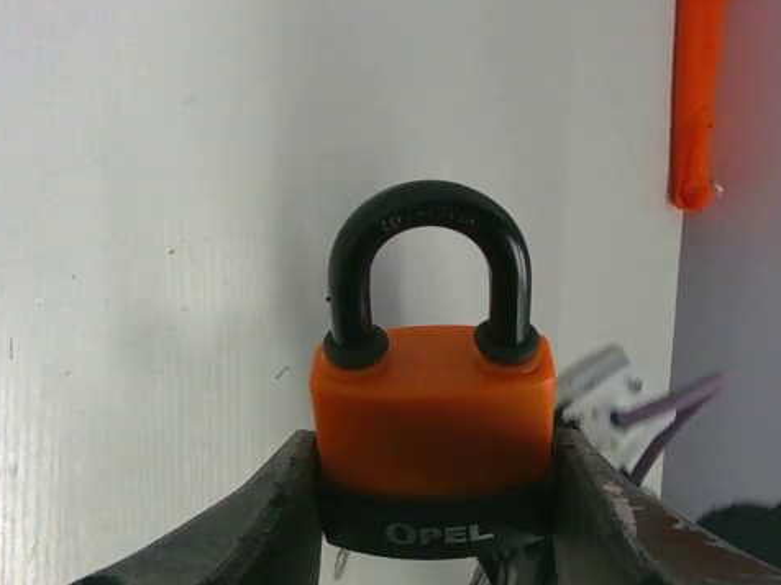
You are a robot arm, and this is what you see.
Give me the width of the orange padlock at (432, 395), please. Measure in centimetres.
4.1 centimeters
